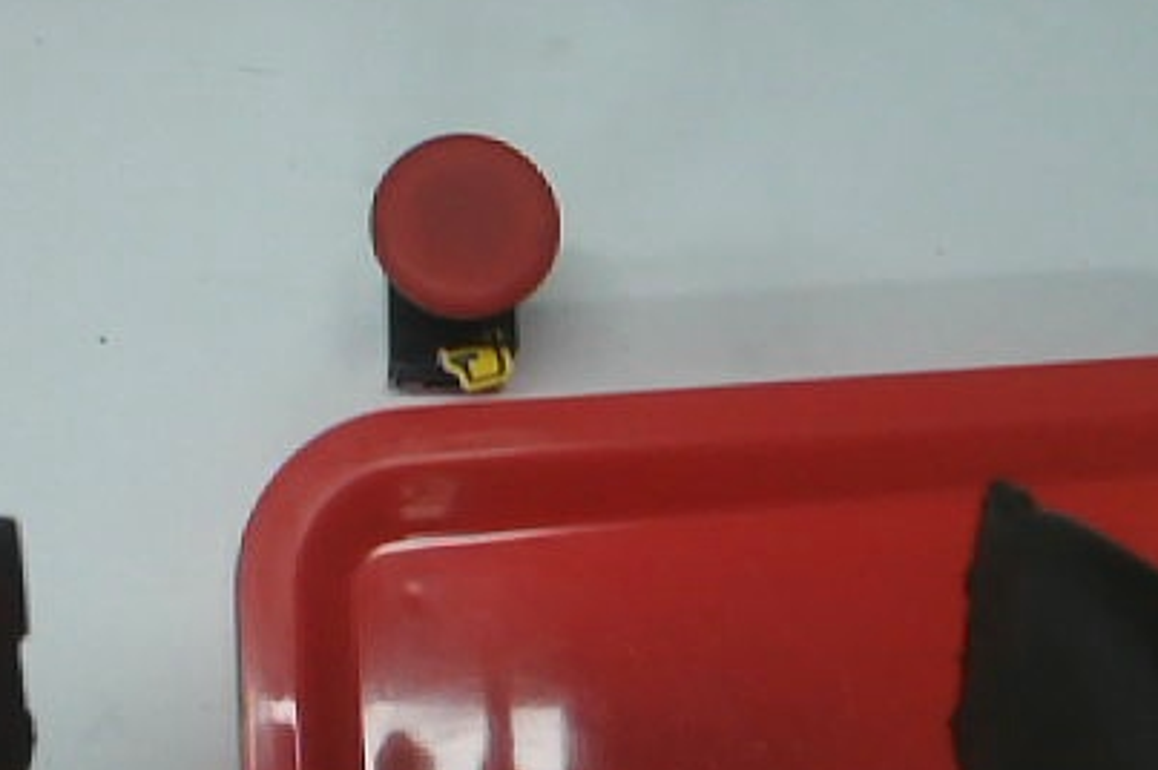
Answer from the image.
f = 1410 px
Determine the physical width of the red button. Report lengths in mm. A rough figure will do. Answer in JSON.
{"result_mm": 38}
Give me the range from the camera to the red button. Report lengths in mm. A rough figure will do. Answer in JSON.
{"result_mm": 283}
